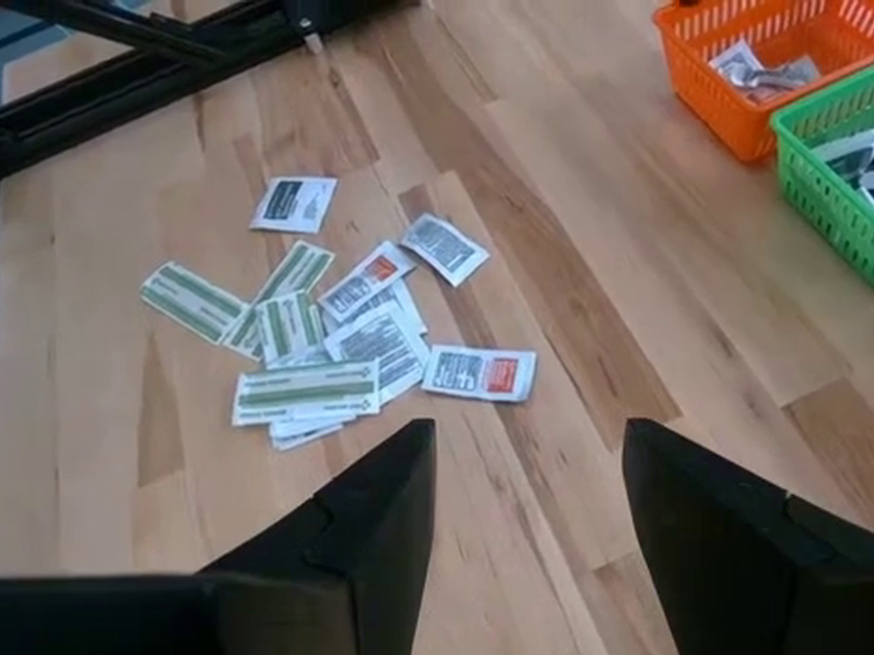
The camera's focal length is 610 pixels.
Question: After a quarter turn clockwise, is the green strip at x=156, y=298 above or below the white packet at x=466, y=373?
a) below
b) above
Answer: b) above

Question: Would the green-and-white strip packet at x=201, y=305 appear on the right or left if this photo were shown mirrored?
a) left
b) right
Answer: b) right

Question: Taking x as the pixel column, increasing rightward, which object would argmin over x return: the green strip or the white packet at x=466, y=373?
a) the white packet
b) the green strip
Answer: b) the green strip

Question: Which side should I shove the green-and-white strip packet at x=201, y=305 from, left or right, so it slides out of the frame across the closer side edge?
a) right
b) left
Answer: a) right

